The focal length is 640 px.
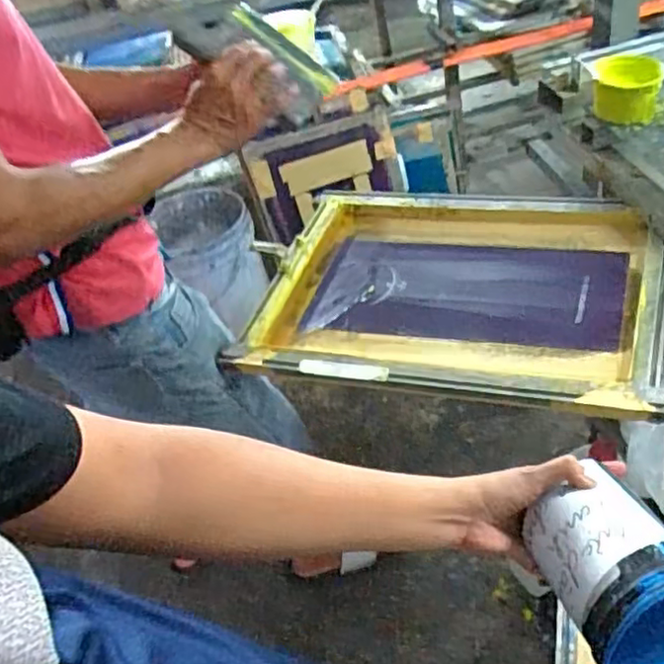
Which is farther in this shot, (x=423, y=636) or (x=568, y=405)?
(x=423, y=636)

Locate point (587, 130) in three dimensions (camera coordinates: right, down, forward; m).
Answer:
(0.448, -0.350, 1.069)

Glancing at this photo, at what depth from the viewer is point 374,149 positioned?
6.579ft

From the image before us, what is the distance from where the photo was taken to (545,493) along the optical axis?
0.513 m

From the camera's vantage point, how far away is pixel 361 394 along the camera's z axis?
75.17 inches

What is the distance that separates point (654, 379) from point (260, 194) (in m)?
1.505

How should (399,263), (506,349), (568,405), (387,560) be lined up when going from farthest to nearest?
(387,560), (399,263), (506,349), (568,405)

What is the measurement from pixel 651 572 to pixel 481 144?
2539 millimetres

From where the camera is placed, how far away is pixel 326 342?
3.393 feet

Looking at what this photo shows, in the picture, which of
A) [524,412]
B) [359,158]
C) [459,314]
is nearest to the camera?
[459,314]

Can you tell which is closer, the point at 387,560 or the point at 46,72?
the point at 46,72

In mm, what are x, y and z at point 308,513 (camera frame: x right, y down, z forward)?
(-12, 133, 476)

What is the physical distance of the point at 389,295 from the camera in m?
1.086

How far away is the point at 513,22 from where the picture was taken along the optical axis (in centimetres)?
244.4

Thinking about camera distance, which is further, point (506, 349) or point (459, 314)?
point (459, 314)

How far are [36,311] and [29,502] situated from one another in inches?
24.19

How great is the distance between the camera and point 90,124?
896 mm

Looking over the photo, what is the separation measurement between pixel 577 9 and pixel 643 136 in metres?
1.823

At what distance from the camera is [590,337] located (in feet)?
2.909

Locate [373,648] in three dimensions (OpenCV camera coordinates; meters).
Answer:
(0.099, 0.684, 1.366)

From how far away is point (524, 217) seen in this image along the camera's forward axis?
1088 mm

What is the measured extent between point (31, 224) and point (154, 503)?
0.403 metres

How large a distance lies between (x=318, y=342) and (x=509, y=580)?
2.532ft
